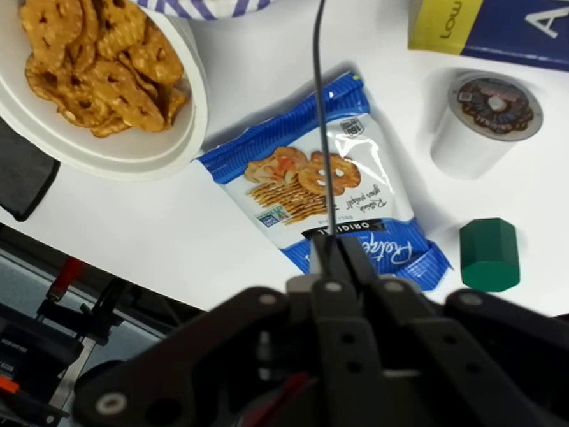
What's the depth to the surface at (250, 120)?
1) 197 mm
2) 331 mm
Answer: 2
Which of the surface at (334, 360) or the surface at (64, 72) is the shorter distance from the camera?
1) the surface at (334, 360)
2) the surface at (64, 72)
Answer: 1
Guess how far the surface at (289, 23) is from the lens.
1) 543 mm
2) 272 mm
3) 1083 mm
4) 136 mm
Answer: 2
